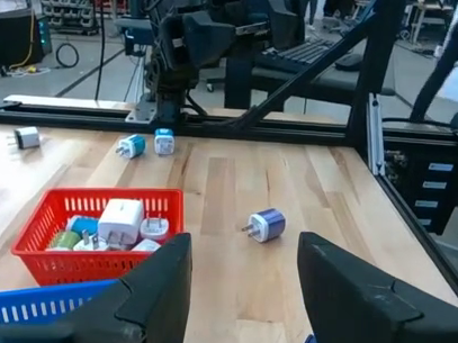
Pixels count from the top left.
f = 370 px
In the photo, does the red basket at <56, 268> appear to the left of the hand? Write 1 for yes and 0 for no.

1

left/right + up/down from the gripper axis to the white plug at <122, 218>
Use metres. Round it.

0.11 metres left, 0.11 metres down.

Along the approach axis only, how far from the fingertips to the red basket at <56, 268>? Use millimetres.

195 millimetres.

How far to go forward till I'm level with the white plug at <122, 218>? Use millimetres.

244 millimetres.

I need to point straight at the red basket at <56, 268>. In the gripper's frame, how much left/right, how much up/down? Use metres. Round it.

0.16 metres left, 0.13 metres down.

